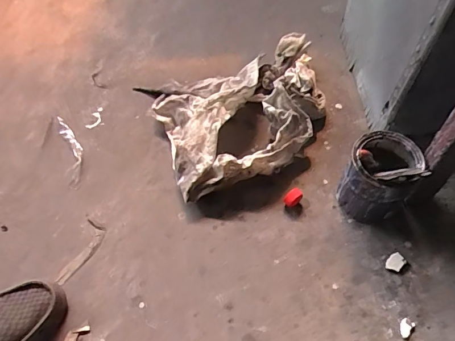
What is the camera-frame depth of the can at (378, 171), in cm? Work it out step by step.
Opposite edges: (410, 138), (344, 213)
True size parallel to the image plane ≈ 16.8 cm
Apparent size = √((410 - 344)² + (213 - 138)²) = 100 px
Focal length ≈ 390 px
Distance from the camera = focal length · true size / apparent size = 390 · 16.8 / 100 = 65.5 cm
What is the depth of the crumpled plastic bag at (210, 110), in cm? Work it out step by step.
Opposite edges: (170, 149), (324, 94)
True size parallel to the image plane ≈ 33.1 cm
Apparent size = √((324 - 170)² + (149 - 94)²) = 164 px
Distance from the camera = focal length · true size / apparent size = 390 · 33.1 / 164 = 78.7 cm
